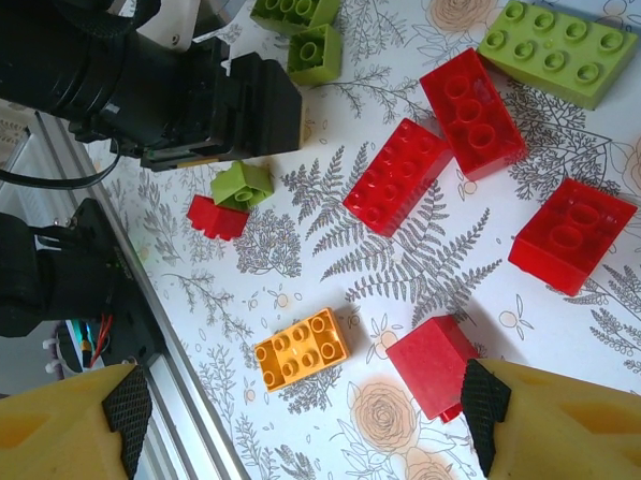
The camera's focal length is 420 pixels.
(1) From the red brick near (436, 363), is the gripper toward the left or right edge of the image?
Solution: left
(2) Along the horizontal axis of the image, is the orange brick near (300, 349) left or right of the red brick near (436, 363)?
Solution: left
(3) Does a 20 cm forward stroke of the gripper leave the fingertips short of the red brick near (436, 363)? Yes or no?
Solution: no
